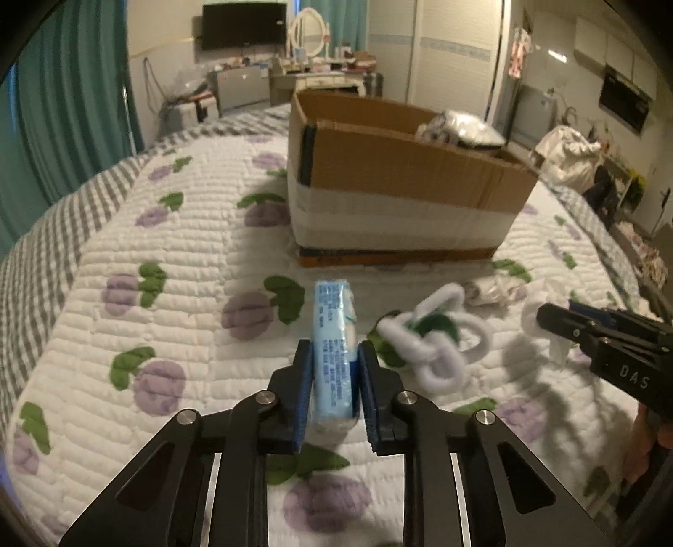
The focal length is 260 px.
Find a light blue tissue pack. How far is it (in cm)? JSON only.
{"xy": [335, 341], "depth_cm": 11.3}
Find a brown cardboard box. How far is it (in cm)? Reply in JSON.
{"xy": [370, 189], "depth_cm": 15.5}
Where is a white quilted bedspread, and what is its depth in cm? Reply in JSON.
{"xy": [218, 302], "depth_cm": 19.1}
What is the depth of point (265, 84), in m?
1.424
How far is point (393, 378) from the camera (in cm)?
9.0
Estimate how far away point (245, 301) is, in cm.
19.4
